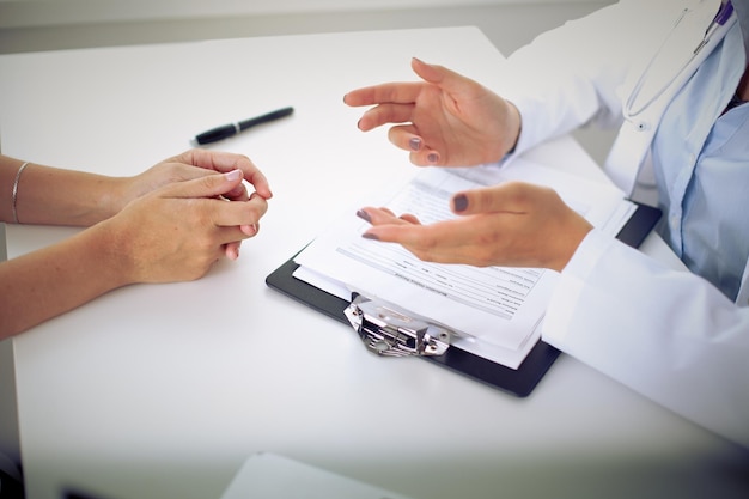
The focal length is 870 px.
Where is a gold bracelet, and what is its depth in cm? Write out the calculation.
Position in the image: (16, 190)
Edge pixels: (13, 221), (20, 165)
Apparent size = √((20 − 13)² + (221 − 165)²) = 56 px
Real size ≈ 4.9 cm
Depth = focal length × real size ÷ apparent size = 870 × 4.9 ÷ 56 = 76.1 cm
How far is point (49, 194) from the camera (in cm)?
76.3
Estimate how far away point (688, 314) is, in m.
0.640
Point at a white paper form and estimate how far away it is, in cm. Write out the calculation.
Position in the image: (452, 286)
Edge pixels: (294, 274), (625, 219)
Apparent size = √((625 − 294)² + (274 − 219)²) = 336 px
Real size ≈ 27.4 cm
Depth = focal length × real size ÷ apparent size = 870 × 27.4 ÷ 336 = 70.9 cm
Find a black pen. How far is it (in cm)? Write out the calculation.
Position in the image: (239, 126)
Edge pixels: (195, 140), (293, 109)
Apparent size = √((293 − 195)² + (140 − 109)²) = 103 px
Real size ≈ 10.5 cm
Depth = focal length × real size ÷ apparent size = 870 × 10.5 ÷ 103 = 88.7 cm
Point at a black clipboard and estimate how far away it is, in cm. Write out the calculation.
Position in the image: (460, 356)
Edge pixels: (273, 287), (639, 244)
Apparent size = √((639 − 273)² + (287 − 244)²) = 369 px
Real size ≈ 27.9 cm
Depth = focal length × real size ÷ apparent size = 870 × 27.9 ÷ 369 = 65.8 cm
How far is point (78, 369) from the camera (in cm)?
64.9
